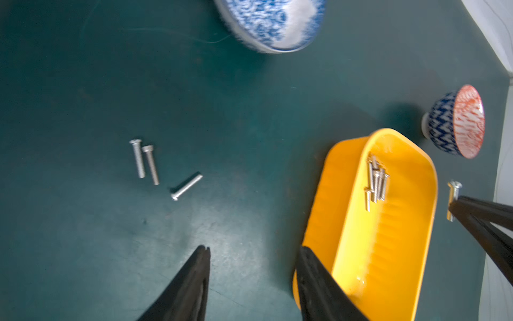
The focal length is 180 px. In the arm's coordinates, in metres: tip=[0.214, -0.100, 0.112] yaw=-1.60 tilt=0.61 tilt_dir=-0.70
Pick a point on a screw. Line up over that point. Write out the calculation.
Screw: pixel (148, 148)
Spot straight below the gripper: (215, 207)
Offset right in the picture ≈ -0.060 m
Offset up in the picture ≈ 0.057 m
Picture right, in the arm's axes = (cos(yaw), sin(yaw)) = (cos(-1.60), sin(-1.60)) = (-0.029, -1.000)
Picture up, in the arm's axes = (-sin(yaw), cos(yaw)) = (1.000, -0.029)
Move = offset right × picture right + offset up × picture up = -0.060 × (-0.029, -1.000) + 0.057 × (1.000, -0.029) = (0.059, 0.058) m
Goal = tip + move = (0.214, -0.100) + (0.059, 0.058) = (0.273, -0.042) m
Distance to move = √(0.059² + 0.058²) = 0.083 m
Lined up to begin with (within 0.02 m)? 0.083 ≥ 0.02, so no
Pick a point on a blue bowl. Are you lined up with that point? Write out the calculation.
Blue bowl: pixel (275, 26)
Spot straight below the gripper: (215, 207)
Offset right in the picture ≈ 0.066 m
Offset up in the picture ≈ 0.186 m
Picture right, in the arm's axes = (cos(yaw), sin(yaw)) = (cos(-1.60), sin(-1.60)) = (-0.029, -1.000)
Picture up, in the arm's axes = (-sin(yaw), cos(yaw)) = (1.000, -0.029)
Move = offset right × picture right + offset up × picture up = 0.066 × (-0.029, -1.000) + 0.186 × (1.000, -0.029) = (0.184, -0.071) m
Goal = tip + move = (0.214, -0.100) + (0.184, -0.071) = (0.398, -0.171) m
Distance to move = √(0.184² + (-0.071)²) = 0.197 m
Lined up (within 0.02 m)? 0.197 ≥ 0.02, so no
